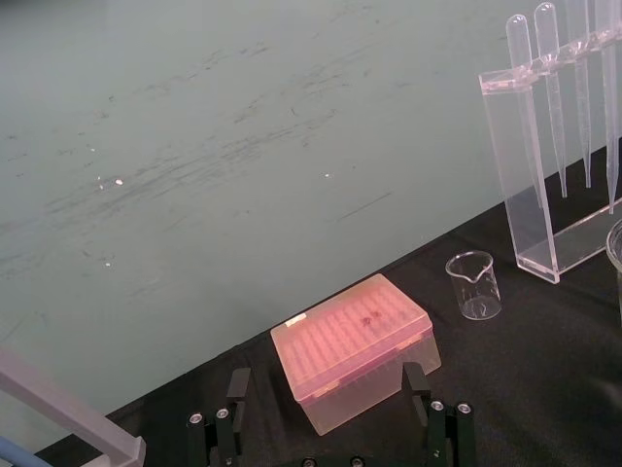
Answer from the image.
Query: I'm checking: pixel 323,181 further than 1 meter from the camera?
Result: no
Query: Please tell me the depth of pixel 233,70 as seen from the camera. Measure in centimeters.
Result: roughly 57.4 centimeters
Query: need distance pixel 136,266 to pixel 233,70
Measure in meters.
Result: roughly 0.341 meters
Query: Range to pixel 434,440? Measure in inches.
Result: roughly 5.2 inches
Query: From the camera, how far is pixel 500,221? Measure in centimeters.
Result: roughly 45.6 centimeters
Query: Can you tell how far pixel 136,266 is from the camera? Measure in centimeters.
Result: roughly 61.6 centimeters
